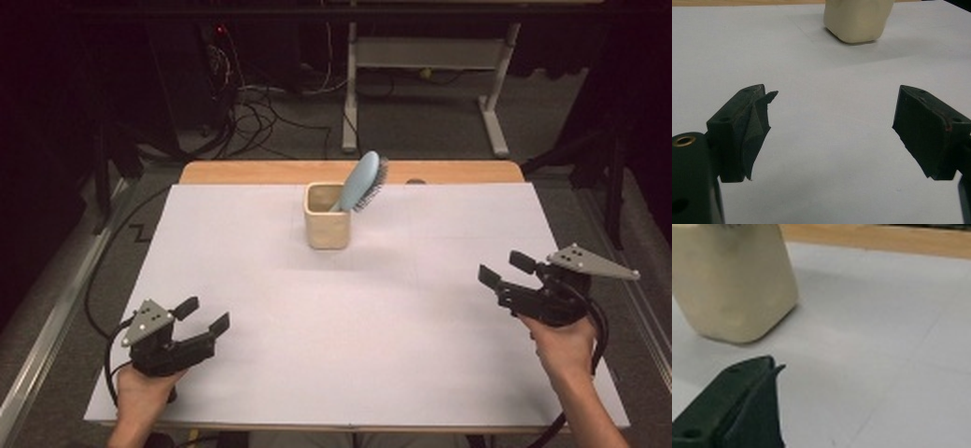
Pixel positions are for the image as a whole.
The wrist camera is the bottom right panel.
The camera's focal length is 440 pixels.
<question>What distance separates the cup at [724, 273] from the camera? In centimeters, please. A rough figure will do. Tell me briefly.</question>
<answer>Somewhere near 33 centimeters.</answer>
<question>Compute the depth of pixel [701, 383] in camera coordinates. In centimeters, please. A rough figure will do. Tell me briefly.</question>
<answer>About 35 centimeters from the camera.</answer>
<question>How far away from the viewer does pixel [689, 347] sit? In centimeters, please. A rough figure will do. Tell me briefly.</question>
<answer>40 centimeters or so.</answer>
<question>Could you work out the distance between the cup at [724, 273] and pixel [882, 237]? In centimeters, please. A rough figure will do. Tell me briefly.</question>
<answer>About 26 centimeters, straight-line.</answer>
